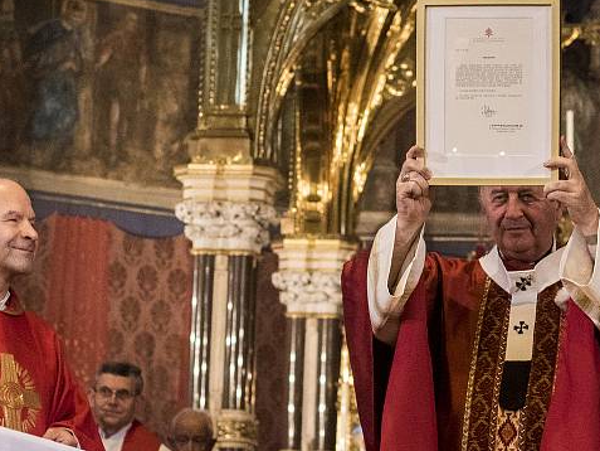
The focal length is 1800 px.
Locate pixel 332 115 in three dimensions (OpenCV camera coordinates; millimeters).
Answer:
(289, -975, 16020)

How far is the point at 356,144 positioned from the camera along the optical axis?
16051 millimetres

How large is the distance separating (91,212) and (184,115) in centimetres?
133

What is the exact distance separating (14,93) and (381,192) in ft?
14.5

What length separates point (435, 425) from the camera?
212 inches

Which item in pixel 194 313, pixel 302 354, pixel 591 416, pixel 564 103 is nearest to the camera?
pixel 591 416

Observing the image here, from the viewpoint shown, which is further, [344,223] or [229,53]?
[344,223]

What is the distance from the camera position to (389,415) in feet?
17.4

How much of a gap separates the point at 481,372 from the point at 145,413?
11.2 m

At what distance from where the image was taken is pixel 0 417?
555 cm

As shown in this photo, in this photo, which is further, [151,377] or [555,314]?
[151,377]

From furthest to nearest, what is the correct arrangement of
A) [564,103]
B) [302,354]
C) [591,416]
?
[564,103] > [302,354] > [591,416]

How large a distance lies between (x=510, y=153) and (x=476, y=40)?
1.23 ft

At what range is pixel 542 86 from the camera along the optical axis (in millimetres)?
5329

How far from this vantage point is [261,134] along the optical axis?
493 inches

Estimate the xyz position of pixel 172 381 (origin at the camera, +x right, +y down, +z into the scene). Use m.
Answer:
(-1.17, 1.43, 16.61)

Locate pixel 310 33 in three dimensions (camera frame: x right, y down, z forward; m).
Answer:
(0.07, -1.34, 12.64)

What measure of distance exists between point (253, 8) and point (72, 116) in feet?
13.0

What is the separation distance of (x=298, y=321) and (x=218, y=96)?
3841 millimetres

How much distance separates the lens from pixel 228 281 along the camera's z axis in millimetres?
12408

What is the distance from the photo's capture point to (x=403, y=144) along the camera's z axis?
18568 mm

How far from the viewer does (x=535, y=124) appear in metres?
5.27

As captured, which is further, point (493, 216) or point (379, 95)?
point (379, 95)
